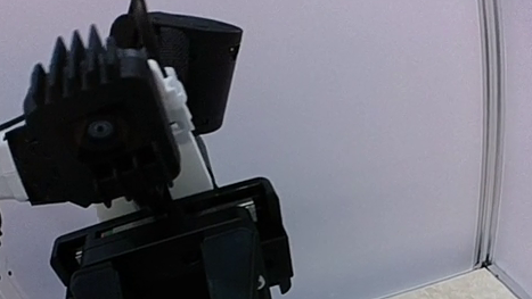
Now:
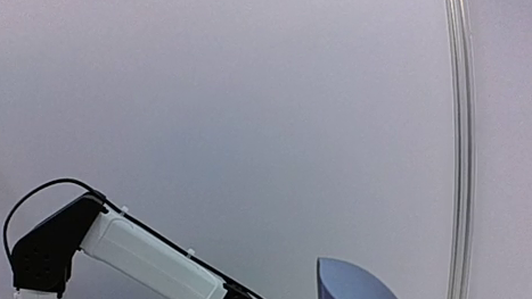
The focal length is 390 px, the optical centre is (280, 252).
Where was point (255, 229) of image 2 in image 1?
[270, 134]
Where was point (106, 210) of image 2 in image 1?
moved
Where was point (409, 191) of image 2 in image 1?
[434, 82]
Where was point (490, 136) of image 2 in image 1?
[520, 23]
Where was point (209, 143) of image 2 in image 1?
hidden
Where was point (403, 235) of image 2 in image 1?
[431, 130]
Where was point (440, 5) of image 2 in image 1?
out of view
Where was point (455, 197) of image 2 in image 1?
[484, 87]
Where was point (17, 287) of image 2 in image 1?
moved
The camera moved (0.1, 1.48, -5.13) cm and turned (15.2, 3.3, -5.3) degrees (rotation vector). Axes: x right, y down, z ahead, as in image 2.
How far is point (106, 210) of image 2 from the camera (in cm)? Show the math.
In image 1: it moved, so can't triangulate
Depth ≈ 39.1 cm
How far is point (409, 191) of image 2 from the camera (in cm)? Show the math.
In image 1: (434, 82)
Lens distortion: too large to triangulate
Depth ≈ 69.0 cm
